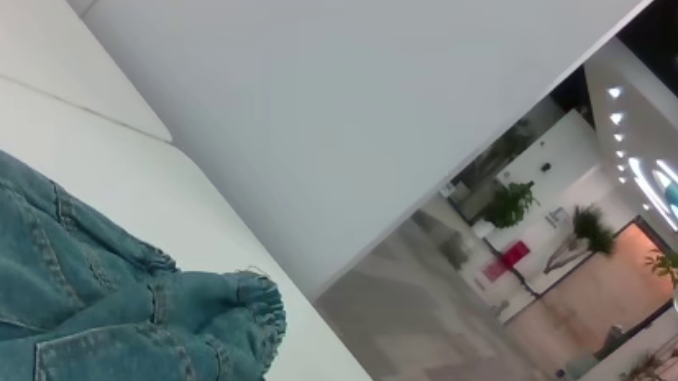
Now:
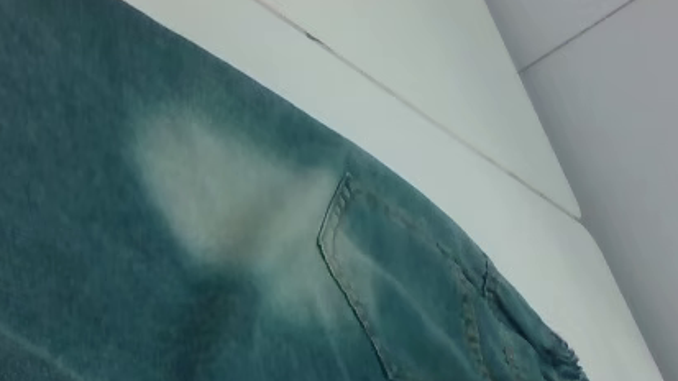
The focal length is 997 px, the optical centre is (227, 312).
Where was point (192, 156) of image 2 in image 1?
out of view
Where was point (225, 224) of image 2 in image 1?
out of view
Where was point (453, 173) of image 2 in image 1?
[12, 113]
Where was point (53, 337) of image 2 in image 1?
out of view
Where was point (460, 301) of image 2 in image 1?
[29, 229]
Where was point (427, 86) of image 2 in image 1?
out of view
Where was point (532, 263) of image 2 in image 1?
[121, 186]
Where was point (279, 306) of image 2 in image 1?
out of view
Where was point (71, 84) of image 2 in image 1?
out of view
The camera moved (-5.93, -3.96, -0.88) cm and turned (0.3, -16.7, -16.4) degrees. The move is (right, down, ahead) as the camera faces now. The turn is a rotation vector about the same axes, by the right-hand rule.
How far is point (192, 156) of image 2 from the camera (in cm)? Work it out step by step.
Same point in image 1: out of view, so can't triangulate
Depth by eye ≈ 38.3 cm
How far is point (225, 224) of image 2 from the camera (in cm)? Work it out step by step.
Same point in image 1: out of view, so can't triangulate
Depth by eye ≈ 37.9 cm
